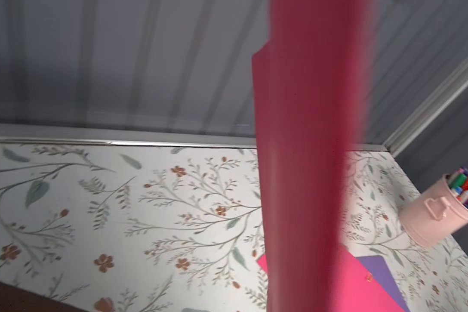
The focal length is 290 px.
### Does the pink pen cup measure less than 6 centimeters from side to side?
No.

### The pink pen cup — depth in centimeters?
Approximately 54.5 centimeters.

